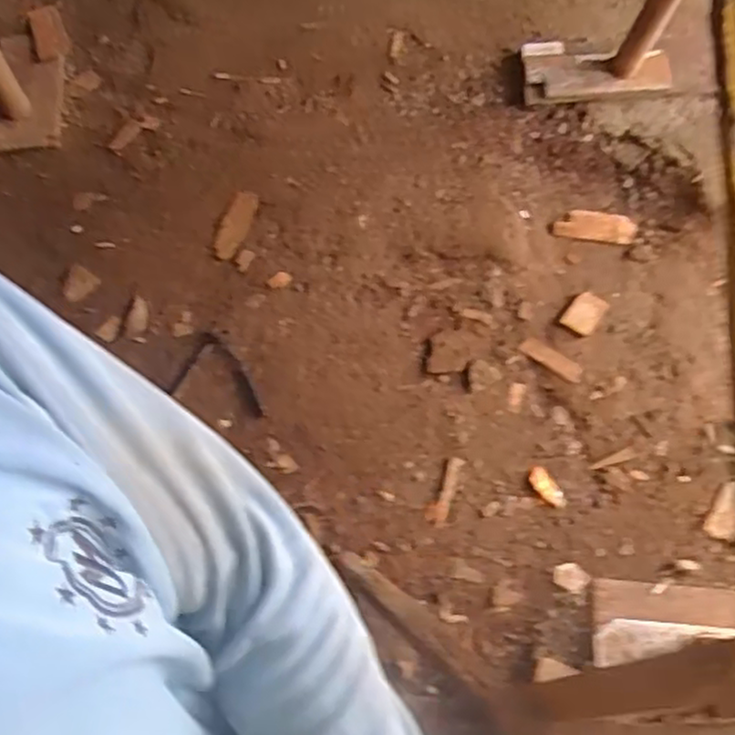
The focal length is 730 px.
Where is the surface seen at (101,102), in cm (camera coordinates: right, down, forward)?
(-64.6, -64.4, 177.2)

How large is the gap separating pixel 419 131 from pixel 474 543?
92.7 centimetres

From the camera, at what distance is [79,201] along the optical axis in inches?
67.06

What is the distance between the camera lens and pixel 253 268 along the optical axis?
1607mm

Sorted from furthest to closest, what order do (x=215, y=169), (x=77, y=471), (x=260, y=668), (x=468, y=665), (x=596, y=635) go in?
1. (x=215, y=169)
2. (x=596, y=635)
3. (x=468, y=665)
4. (x=260, y=668)
5. (x=77, y=471)

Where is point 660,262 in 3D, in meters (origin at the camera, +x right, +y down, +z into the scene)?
(0.657, -0.236, 1.633)

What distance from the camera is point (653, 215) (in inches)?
65.18

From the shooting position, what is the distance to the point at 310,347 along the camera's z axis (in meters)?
1.553

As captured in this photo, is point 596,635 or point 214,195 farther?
point 214,195

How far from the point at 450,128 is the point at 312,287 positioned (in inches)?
19.58

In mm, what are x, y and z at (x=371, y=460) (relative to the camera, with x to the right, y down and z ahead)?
(8, 192, 1509)

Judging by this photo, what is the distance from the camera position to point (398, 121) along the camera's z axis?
5.621ft

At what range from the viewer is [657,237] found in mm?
1654

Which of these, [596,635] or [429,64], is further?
[429,64]

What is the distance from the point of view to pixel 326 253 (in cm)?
160.0

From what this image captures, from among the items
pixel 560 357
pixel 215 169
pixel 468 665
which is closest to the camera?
pixel 468 665

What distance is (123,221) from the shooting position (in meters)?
1.690

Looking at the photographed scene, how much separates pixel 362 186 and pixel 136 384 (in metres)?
1.372

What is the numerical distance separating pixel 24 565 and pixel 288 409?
129.4cm

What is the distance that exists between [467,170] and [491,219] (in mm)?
129

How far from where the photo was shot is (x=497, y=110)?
5.641 ft

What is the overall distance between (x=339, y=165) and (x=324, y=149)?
0.059m

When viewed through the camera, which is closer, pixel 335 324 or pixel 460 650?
pixel 460 650
